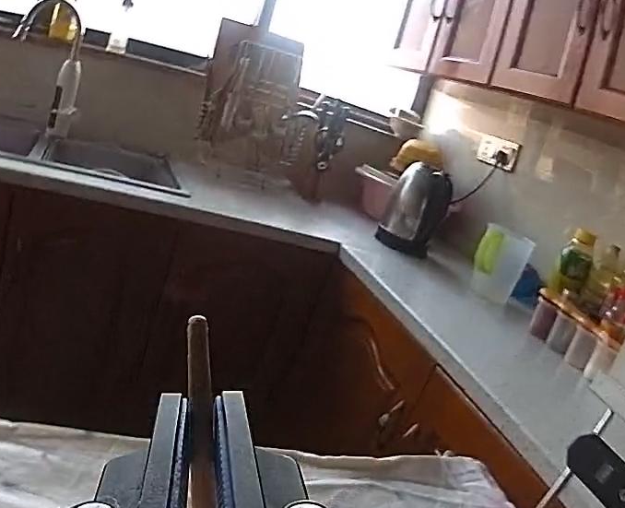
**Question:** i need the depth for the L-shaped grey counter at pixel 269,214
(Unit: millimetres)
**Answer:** 1323

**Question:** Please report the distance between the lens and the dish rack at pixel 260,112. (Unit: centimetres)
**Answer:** 150.5

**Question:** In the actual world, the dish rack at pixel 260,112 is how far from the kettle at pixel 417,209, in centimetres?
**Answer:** 49.1

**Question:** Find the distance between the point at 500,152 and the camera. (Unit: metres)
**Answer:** 1.659

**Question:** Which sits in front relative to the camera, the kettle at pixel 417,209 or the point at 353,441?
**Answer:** point at 353,441

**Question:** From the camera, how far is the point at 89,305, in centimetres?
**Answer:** 114.6

